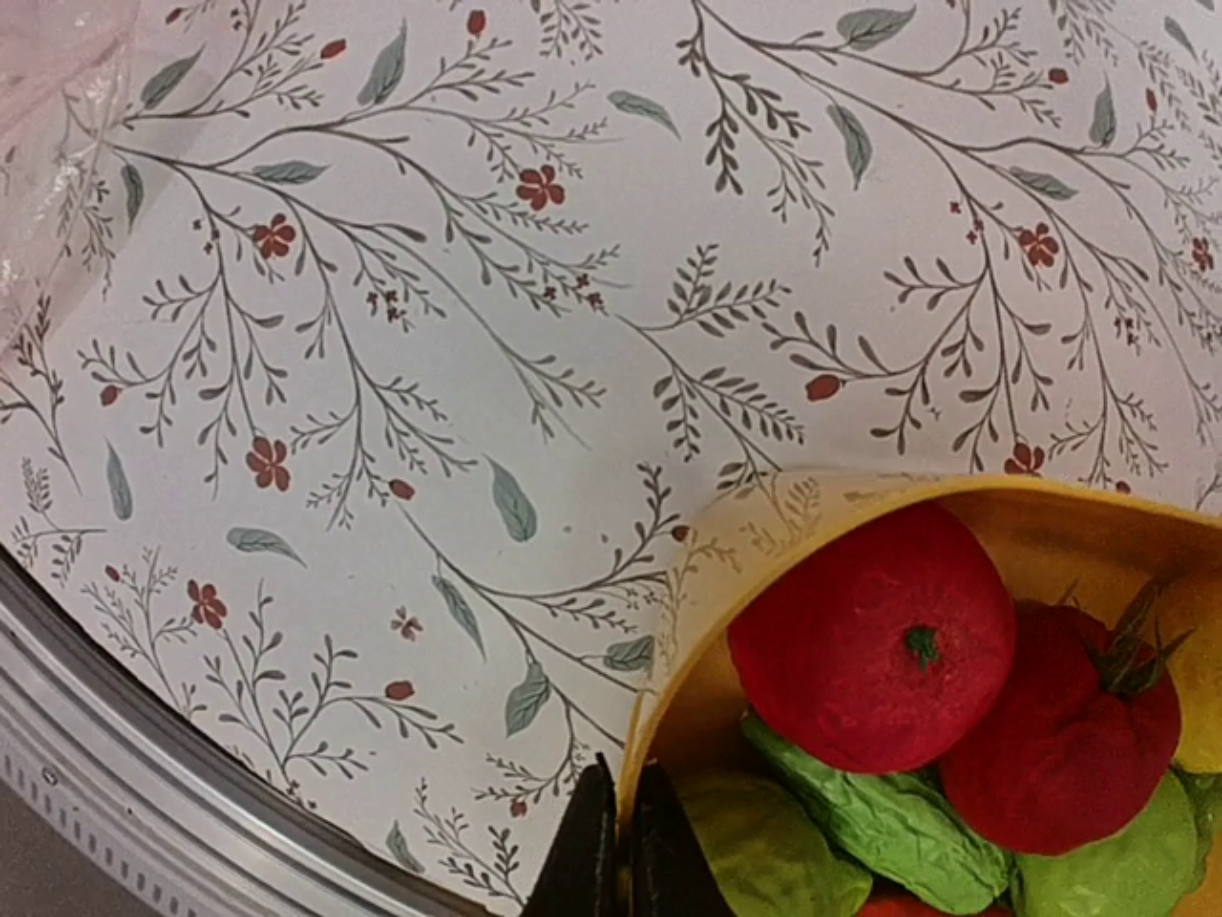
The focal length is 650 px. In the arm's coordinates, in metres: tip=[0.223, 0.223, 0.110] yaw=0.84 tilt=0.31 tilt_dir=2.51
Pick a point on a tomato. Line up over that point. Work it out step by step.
Tomato: pixel (875, 650)
Where the gripper would land: (629, 584)
Gap right in the image ≈ 0.051 m
Gap up in the image ≈ 0.008 m (measured parallel to the ground, though from here the point appears below the landing spot)
Image right, in the arm's axes = (cos(yaw), sin(yaw)) = (cos(0.84), sin(0.84)) = (0.667, 0.745)
Image up, in the arm's axes = (-sin(yaw), cos(yaw)) = (-0.745, 0.667)
Move = gap right · image right + gap up · image up = 0.051 · (0.667, 0.745) + 0.008 · (-0.745, 0.667) = (0.028, 0.043) m
Target = tip + move = (0.223, 0.223) + (0.028, 0.043) = (0.251, 0.266) m
Distance to move = √(0.028² + 0.043²) = 0.051 m
Lined up already (within 0.02 m)? 0.051 ≥ 0.02, so no
